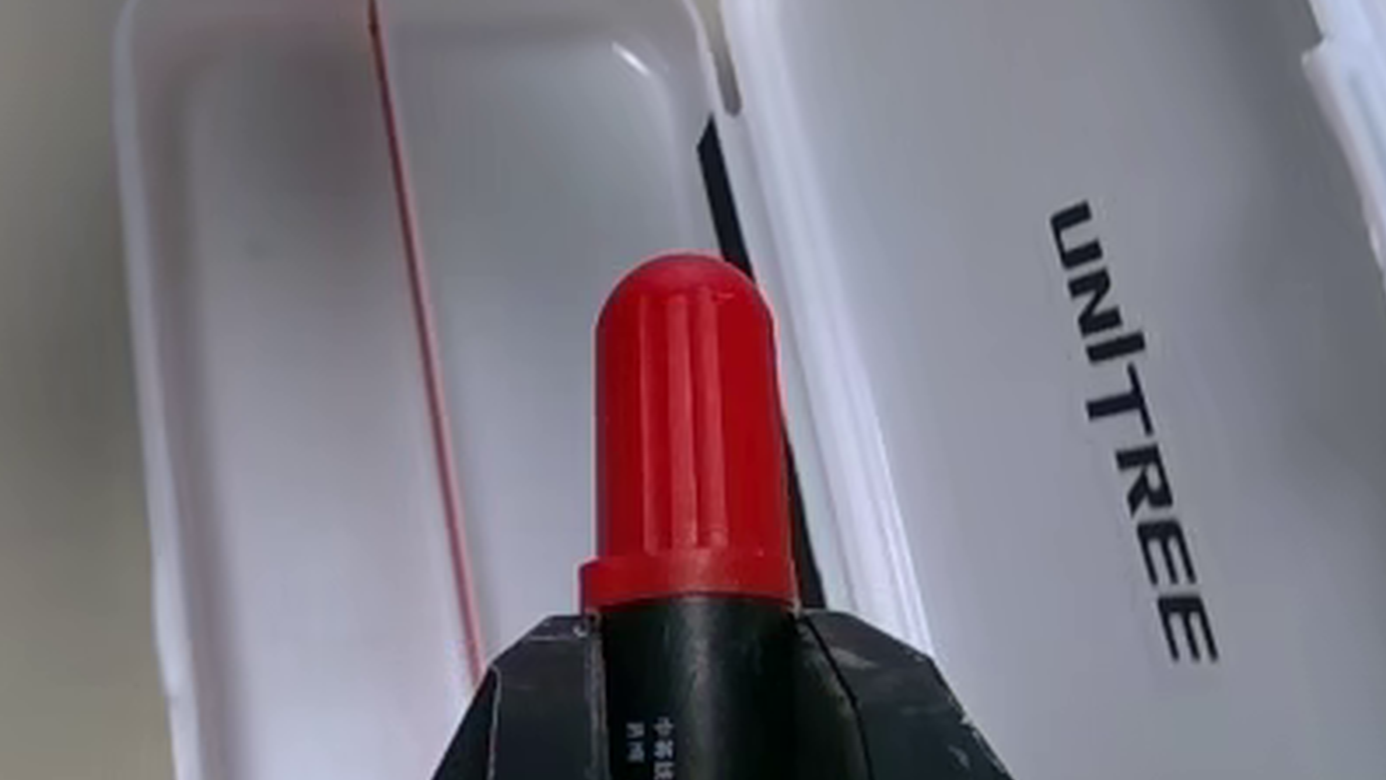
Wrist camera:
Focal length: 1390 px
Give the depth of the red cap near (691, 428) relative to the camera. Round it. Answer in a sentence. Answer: Looking through the camera, the red cap near (691, 428) is about 12 cm away.
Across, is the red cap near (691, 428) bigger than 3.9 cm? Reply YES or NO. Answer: NO.
